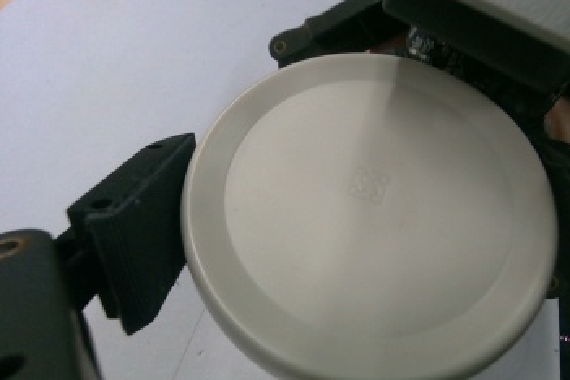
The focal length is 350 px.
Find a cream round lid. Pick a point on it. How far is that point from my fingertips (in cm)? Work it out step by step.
Where the fingertips would meet: at (353, 170), depth ≈ 10.8 cm
Cream round lid: at (369, 229), depth ≈ 7.2 cm
Ahead = object depth − fingertip depth = 7.2 − 10.8 = -3.6 cm
Right of the fingertips ≈ 0.2 cm
Down from the fingertips ≈ 1.4 cm
Distance = √(ahead² + right² + down²) = √((-3.6)² + 0.2² + 1.4²) = 3.9 cm
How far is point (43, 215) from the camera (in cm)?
23.3
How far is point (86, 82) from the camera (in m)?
0.292
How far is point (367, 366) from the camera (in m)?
0.060
